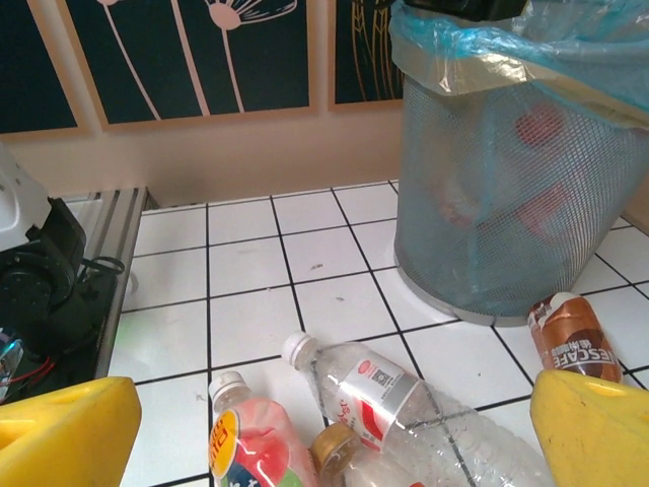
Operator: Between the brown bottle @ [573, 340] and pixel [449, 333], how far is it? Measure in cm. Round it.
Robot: Looks like 12 cm.
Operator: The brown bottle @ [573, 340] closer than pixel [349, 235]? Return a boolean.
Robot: true
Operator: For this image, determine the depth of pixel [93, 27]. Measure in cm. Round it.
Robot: I'd say 52 cm.
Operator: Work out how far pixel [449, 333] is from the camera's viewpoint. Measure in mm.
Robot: Around 428 mm.
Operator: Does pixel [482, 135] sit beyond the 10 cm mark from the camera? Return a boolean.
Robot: true
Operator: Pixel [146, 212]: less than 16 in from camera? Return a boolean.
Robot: false
